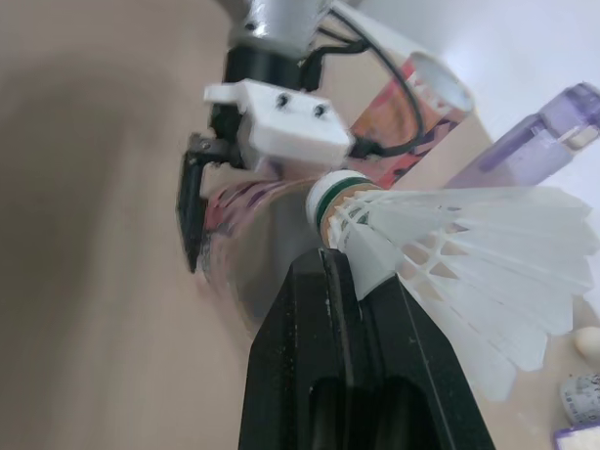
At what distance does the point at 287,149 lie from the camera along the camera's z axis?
167mm

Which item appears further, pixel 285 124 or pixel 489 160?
pixel 489 160

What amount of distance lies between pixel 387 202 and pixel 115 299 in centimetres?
19.6

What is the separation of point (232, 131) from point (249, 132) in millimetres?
55

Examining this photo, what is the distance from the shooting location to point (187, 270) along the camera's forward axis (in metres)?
0.266

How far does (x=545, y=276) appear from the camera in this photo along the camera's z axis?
0.102 m

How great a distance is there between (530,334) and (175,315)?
0.203 metres

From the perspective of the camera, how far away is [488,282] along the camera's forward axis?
0.341 ft

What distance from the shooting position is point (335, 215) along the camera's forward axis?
9.9 cm

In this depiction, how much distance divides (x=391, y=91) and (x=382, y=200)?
0.232 m

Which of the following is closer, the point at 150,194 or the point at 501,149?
the point at 150,194

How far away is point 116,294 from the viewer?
233 millimetres

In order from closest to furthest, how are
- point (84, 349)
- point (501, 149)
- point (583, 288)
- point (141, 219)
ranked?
point (583, 288) < point (84, 349) < point (141, 219) < point (501, 149)

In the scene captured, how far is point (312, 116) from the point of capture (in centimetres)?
17.9

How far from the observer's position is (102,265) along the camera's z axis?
0.238 meters

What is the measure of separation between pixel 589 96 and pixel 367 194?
0.388 metres

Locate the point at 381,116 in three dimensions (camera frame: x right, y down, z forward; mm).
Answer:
(67, -88, 311)

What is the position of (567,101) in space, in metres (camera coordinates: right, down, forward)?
(0.264, -0.122, 0.371)

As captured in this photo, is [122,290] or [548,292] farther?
[122,290]

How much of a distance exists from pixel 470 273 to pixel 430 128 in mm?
219

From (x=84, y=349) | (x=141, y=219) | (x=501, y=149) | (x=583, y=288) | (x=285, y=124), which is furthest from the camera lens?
(x=501, y=149)

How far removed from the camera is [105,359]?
21.1cm

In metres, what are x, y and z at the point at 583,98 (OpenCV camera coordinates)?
(0.276, -0.123, 0.365)
